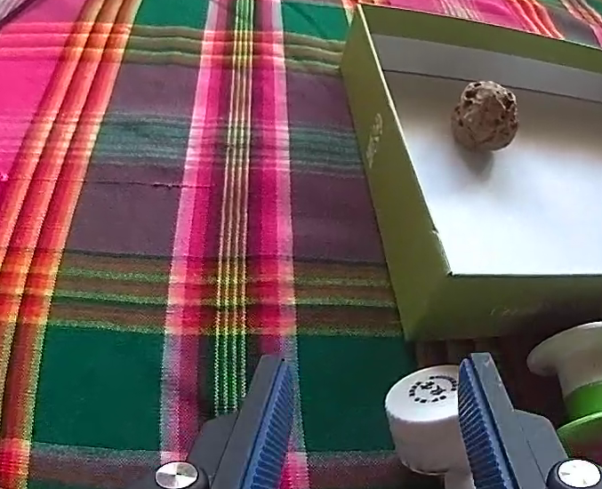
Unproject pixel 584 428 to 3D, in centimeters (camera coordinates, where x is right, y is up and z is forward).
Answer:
(7.5, -5.0, 12.7)

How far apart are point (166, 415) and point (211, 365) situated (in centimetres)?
2.0

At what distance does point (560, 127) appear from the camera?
0.248m

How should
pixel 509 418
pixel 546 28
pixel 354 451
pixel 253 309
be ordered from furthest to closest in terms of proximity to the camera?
pixel 546 28
pixel 253 309
pixel 354 451
pixel 509 418

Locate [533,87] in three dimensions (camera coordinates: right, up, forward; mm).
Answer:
(121, 83, 262)

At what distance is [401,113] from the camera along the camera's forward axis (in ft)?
0.759

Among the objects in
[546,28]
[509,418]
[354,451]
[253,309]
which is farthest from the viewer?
[546,28]

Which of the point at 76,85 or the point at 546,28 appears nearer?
the point at 76,85

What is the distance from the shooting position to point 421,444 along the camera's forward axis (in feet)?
0.410

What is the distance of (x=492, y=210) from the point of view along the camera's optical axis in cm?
20.4

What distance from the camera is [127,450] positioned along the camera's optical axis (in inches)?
5.25

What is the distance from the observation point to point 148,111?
21.2 centimetres

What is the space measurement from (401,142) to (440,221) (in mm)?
43

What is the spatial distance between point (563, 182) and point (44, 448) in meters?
0.224

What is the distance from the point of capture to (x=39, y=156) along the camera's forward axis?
18.8cm

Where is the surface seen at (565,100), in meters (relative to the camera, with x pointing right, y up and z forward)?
(0.142, 0.079, 0.264)

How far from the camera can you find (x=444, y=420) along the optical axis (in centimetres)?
12.2

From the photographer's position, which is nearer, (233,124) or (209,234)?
(209,234)

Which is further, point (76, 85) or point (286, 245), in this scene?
point (76, 85)

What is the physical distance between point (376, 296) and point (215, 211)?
0.061m

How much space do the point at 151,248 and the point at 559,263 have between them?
0.487ft

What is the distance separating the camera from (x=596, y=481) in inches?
2.71

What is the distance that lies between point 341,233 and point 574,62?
0.560 ft
